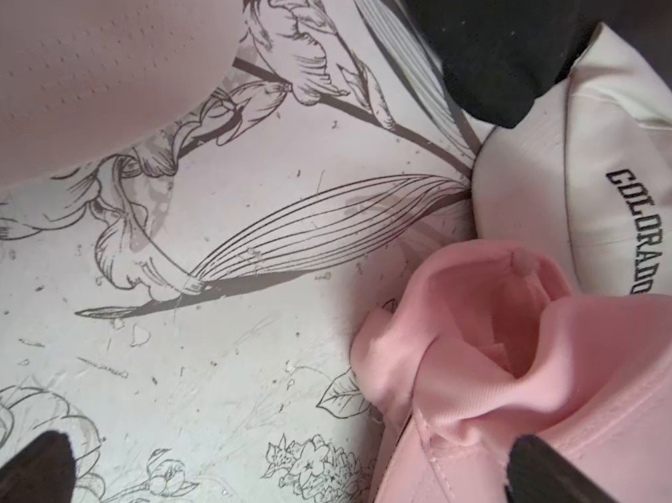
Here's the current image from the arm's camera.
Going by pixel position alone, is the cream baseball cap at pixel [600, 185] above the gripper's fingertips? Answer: Yes.
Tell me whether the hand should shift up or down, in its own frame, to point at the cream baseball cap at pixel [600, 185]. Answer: Go down.
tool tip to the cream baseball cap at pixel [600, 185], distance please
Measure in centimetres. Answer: 28.8 cm in a straight line.
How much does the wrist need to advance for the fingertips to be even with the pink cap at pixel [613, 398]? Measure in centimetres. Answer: Roughly 5.3 cm.
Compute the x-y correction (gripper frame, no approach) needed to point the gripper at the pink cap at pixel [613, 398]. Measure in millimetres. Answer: It's 117 mm right and 44 mm down.
